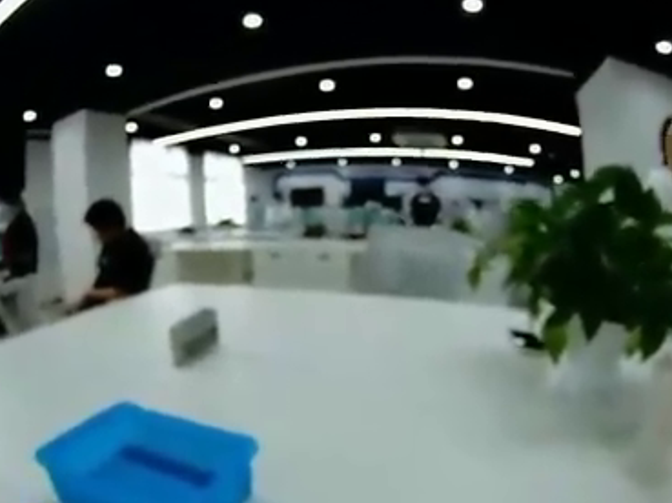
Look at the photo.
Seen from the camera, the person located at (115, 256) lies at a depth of 1.9 m.
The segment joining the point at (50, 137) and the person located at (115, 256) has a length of 3.3 m.
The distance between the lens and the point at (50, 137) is 3.7 m.
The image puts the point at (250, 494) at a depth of 0.3 m.
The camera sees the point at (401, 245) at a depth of 1.7 m.
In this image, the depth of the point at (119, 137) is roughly 3.8 m.
